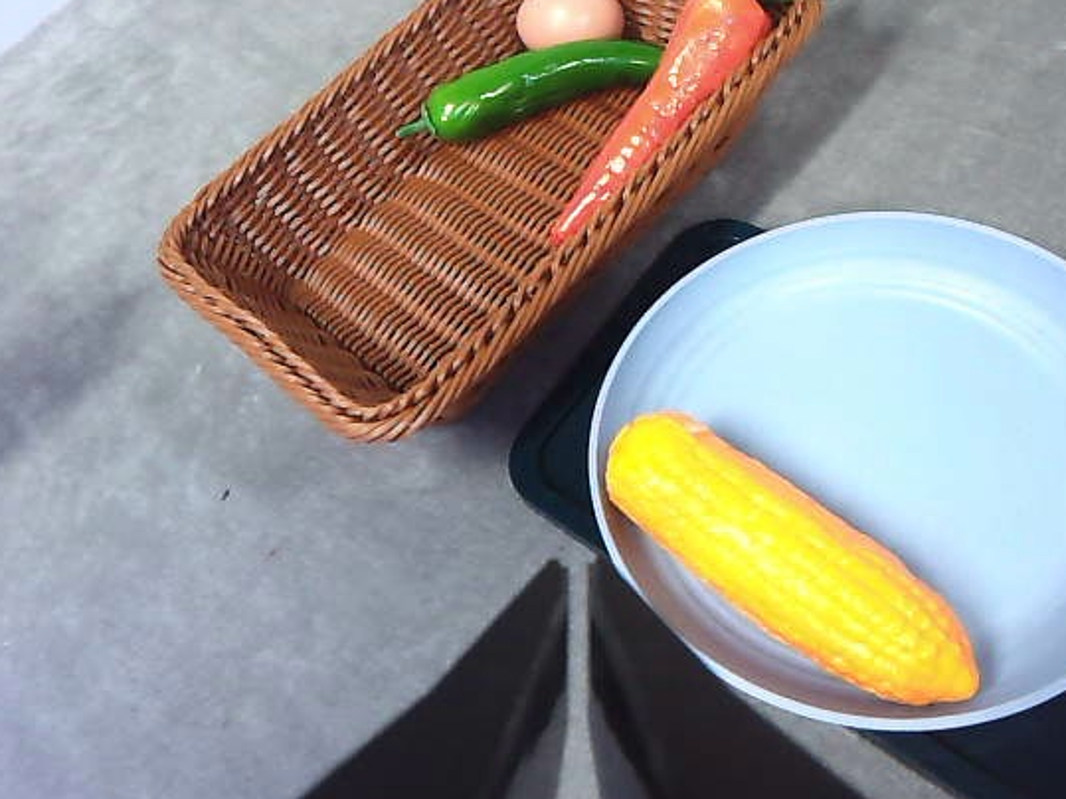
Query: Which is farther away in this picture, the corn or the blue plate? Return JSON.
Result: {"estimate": "blue plate"}
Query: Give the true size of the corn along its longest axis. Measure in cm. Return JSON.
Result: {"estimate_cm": 13.5}
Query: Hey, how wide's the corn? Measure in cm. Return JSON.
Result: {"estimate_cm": 4.4}
